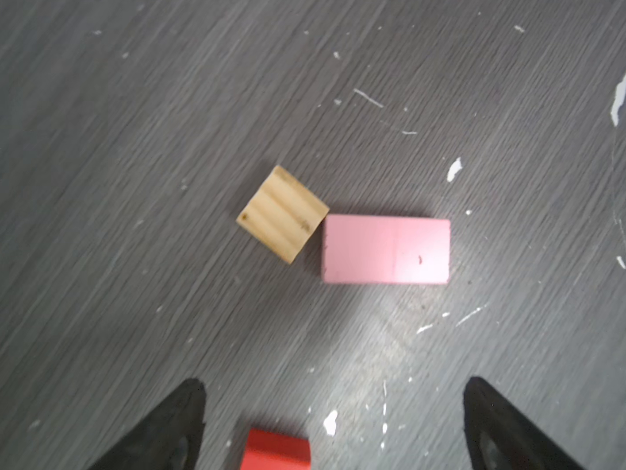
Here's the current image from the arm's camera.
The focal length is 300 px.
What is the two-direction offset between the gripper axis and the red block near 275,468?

left 0.9 in and down 2.2 in

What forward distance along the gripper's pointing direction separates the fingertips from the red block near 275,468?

0.4 in

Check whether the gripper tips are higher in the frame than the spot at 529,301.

no

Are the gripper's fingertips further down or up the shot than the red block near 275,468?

up

